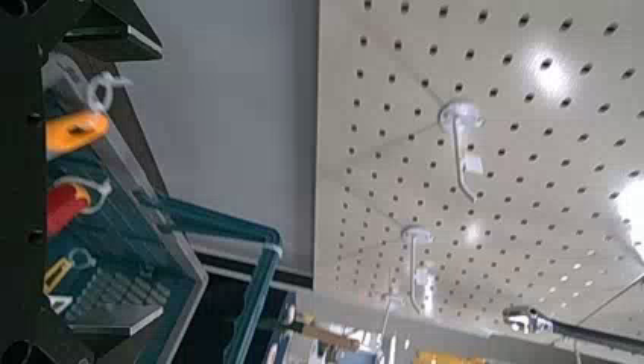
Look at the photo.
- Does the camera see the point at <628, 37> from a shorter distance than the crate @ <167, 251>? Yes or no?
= Yes.
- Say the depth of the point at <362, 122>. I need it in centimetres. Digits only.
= 32.9
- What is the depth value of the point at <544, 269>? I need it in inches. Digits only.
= 16.2
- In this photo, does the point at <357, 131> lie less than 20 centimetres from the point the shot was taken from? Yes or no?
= No.
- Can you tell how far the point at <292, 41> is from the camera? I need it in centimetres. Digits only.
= 32.0
